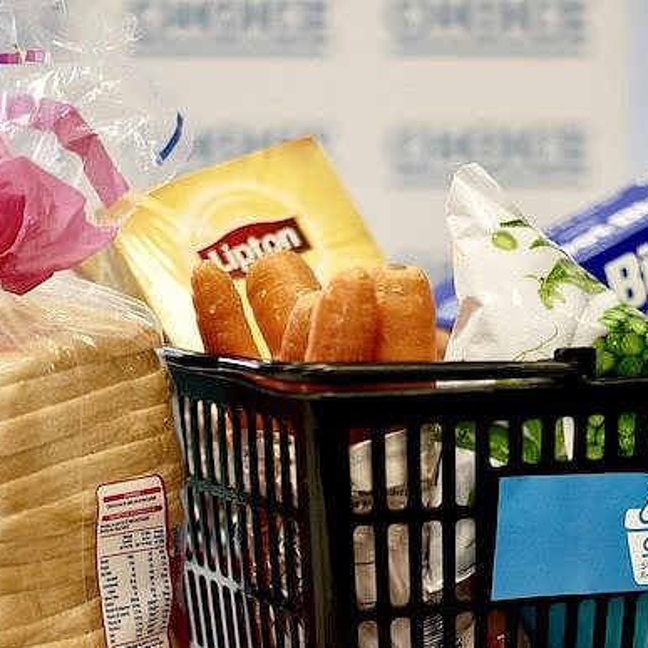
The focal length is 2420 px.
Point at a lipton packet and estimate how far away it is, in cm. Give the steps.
Location: (236, 228)
Edge pixels: (86, 272), (347, 195)
Apparent size = √((347 - 86)² + (272 - 195)²) = 272 px
True size ≈ 14.3 cm
Depth = focal length · true size / apparent size = 2420 · 14.3 / 272 = 127.2 cm
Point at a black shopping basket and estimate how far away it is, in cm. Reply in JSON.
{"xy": [570, 540], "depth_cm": 109.1}
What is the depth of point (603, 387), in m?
1.084
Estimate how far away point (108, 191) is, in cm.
114.0
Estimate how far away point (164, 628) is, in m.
1.106
